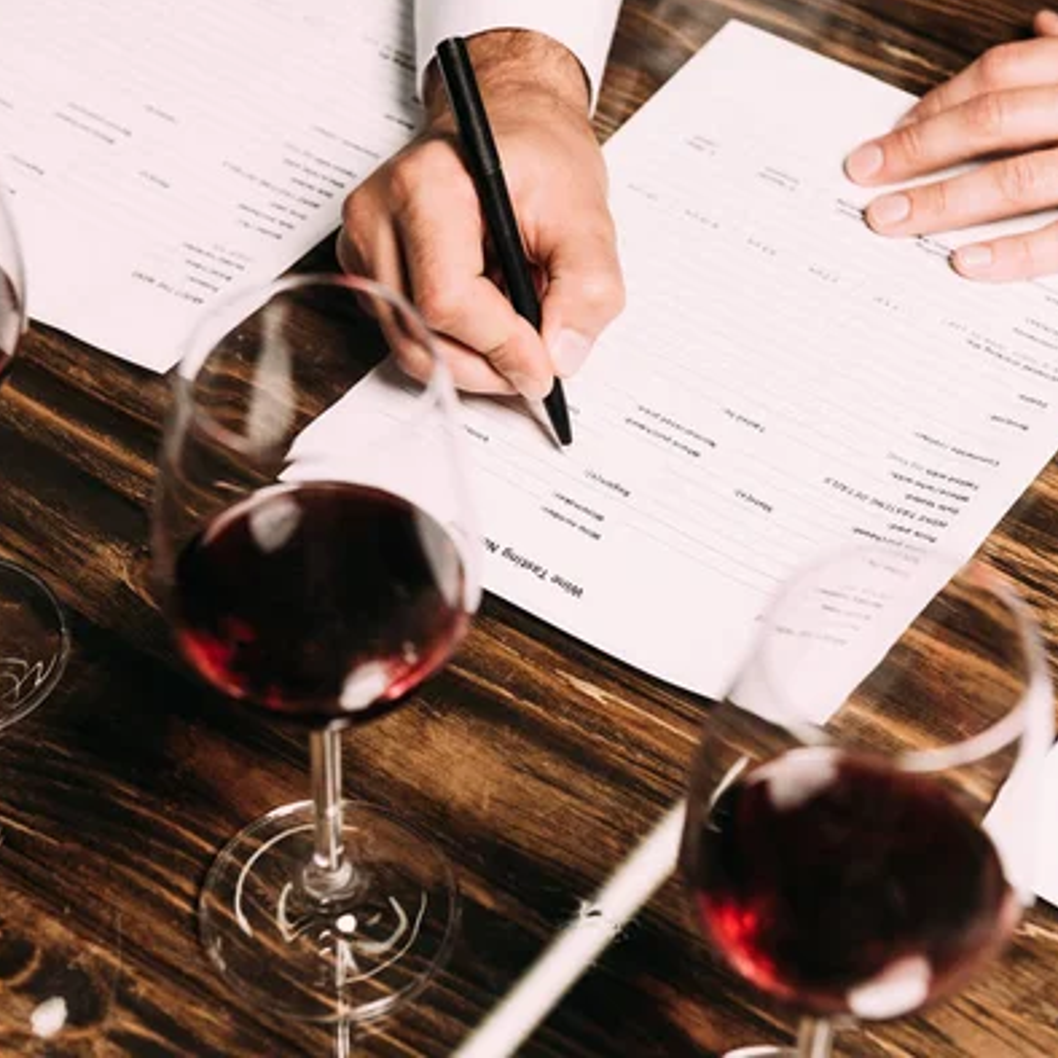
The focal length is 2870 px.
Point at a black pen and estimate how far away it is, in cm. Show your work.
Location: (498, 205)
Edges: (449, 38), (567, 441)
Size in the image = √((567 - 449)² + (441 - 38)²) = 420 px
True size ≈ 12.5 cm
Depth = focal length × true size / size in the image = 2870 × 12.5 / 420 = 85.4 cm
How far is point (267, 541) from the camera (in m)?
0.68
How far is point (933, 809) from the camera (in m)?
0.64
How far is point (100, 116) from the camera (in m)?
0.95
